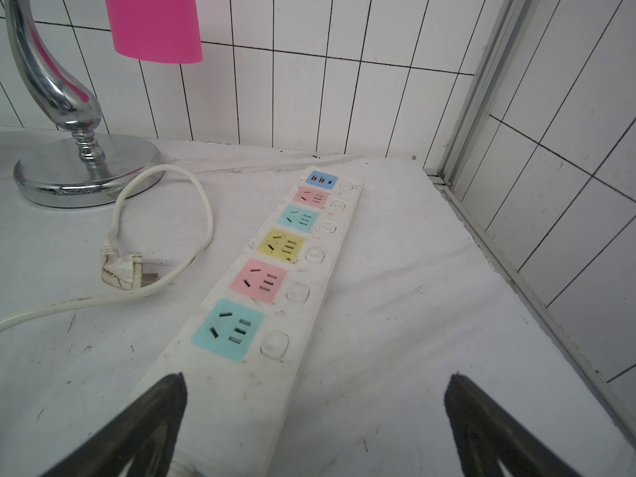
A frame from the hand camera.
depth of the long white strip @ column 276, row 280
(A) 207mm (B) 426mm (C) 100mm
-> A
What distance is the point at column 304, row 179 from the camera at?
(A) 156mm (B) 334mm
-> B
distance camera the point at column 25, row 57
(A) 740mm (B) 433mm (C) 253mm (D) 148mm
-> C
